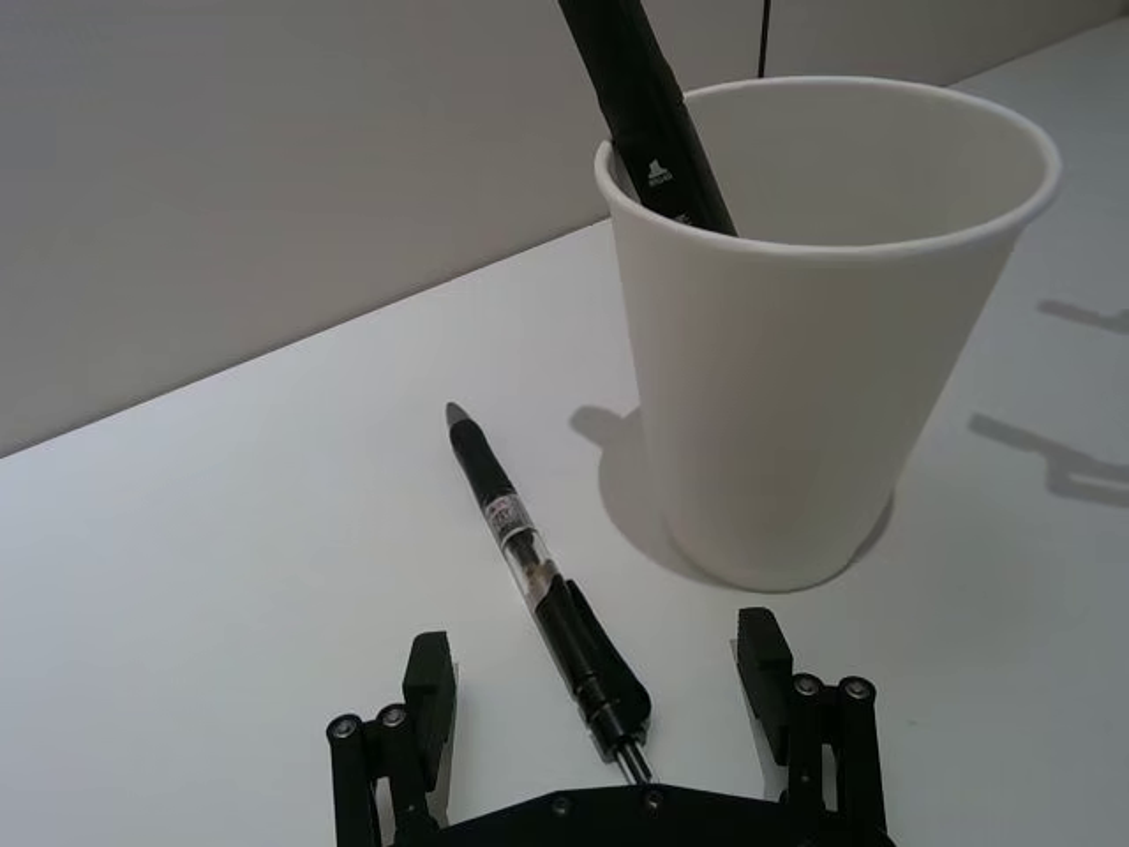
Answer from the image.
Sanity check: how long is the cup really? -> 11.9 cm
How do the cup and the pen compare, which is closer to the camera? -> the cup
What would you say the width of the cup is? -> 8.0 cm
